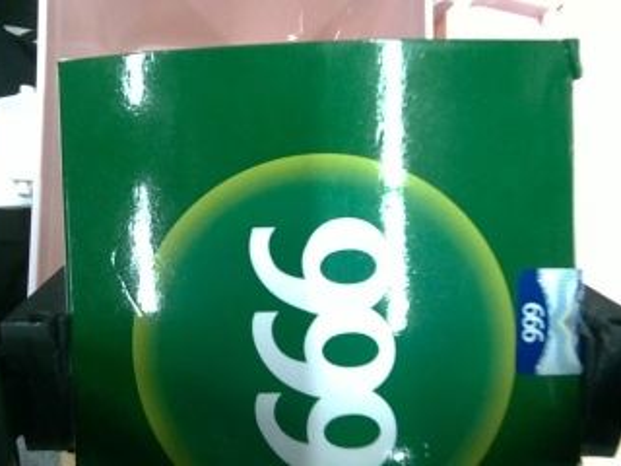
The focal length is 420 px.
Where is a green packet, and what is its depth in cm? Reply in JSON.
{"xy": [323, 276], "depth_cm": 6.4}
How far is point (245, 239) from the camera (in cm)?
6.4
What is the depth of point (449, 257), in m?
0.06
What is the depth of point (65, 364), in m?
0.07
